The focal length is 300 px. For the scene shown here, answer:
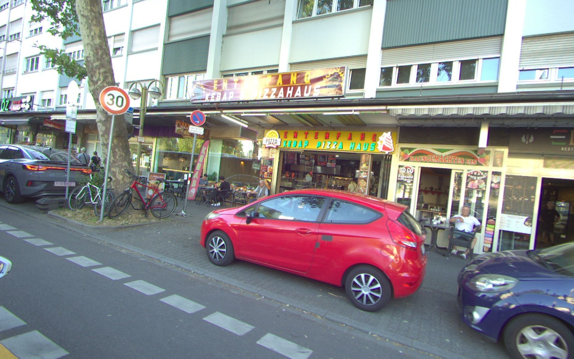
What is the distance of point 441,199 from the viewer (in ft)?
43.8

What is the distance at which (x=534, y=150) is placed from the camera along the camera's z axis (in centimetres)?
754

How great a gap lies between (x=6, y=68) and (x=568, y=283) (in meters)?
37.1

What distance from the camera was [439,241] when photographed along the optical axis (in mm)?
8436

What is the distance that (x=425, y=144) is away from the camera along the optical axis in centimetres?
879

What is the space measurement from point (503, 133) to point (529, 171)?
1349 millimetres

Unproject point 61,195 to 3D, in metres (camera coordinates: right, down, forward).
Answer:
(-6.43, 0.21, 8.37)

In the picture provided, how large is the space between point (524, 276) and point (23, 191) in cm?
1065

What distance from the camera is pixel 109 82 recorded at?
6748 millimetres

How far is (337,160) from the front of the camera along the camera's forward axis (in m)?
16.4

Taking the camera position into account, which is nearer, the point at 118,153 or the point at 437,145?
the point at 118,153

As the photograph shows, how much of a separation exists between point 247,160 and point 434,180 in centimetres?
833

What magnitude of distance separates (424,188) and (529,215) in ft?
16.7

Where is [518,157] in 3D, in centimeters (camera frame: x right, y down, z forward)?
(647, -81, 829)

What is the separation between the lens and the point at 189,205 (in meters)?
11.4

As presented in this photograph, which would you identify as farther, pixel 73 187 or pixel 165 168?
pixel 165 168

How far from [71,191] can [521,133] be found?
1175 centimetres

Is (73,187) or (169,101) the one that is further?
(169,101)

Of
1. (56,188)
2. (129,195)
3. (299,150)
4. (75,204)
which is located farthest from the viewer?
(299,150)

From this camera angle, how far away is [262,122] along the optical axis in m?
11.2

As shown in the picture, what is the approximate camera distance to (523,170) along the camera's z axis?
8.21m

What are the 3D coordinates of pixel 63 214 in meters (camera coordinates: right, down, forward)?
(-5.52, 0.64, 7.23)

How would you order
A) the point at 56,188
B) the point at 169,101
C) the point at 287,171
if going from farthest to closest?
1. the point at 287,171
2. the point at 169,101
3. the point at 56,188
